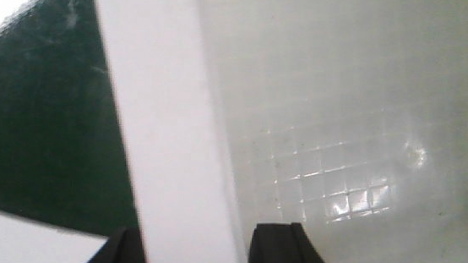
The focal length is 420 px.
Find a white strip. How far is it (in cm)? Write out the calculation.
Pixel: (147, 2)
Edge pixels: (131, 174), (221, 157)
Size in pixels = √((221 − 131)² + (174 − 157)²) = 92 px
Physical size ≈ 2.0 cm
Depth = focal length × physical size ÷ size in pixels = 420 × 2.0 ÷ 92 = 9.1 cm
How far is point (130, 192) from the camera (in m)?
0.352
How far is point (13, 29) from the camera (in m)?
0.336
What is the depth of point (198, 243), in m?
0.086
